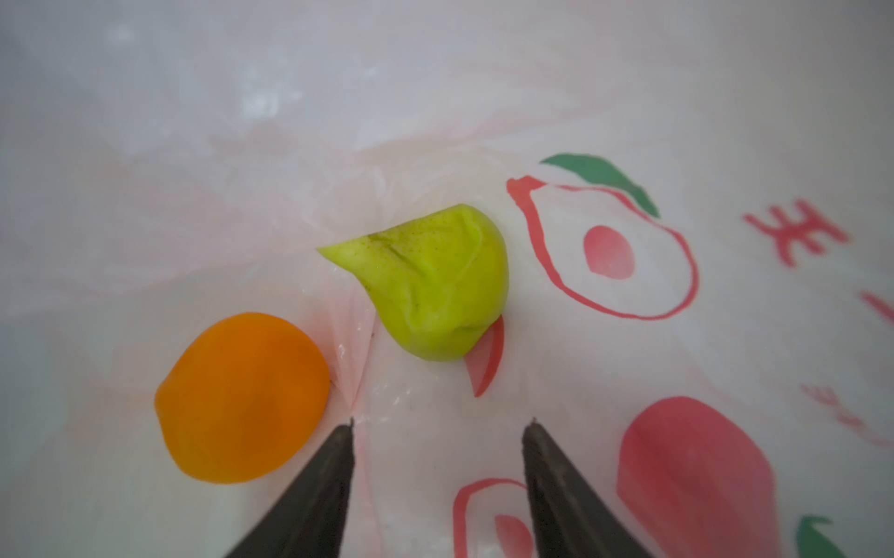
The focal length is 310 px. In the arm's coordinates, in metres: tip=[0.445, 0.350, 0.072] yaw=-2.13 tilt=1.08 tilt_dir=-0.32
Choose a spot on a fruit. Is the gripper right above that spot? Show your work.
Fruit: at (430, 268)
Where the gripper would land: (491, 458)
Error right in the image: about -0.010 m
Error up in the image: about 0.069 m
Image right, in the arm's axes = (cos(yaw), sin(yaw)) = (cos(-2.13), sin(-2.13)) = (-0.531, -0.848)
Image up, in the arm's axes = (-sin(yaw), cos(yaw)) = (0.848, -0.531)
Move = error right * image right + error up * image up = -0.010 * (-0.531, -0.848) + 0.069 * (0.848, -0.531) = (0.064, -0.028) m
Target = tip + move = (0.445, 0.350) + (0.064, -0.028) = (0.509, 0.322) m
Length of the move = sqrt(0.064^2 + (-0.028)^2) = 0.070 m
Lined up (within 0.02 m)? 0.070 >= 0.02, so no
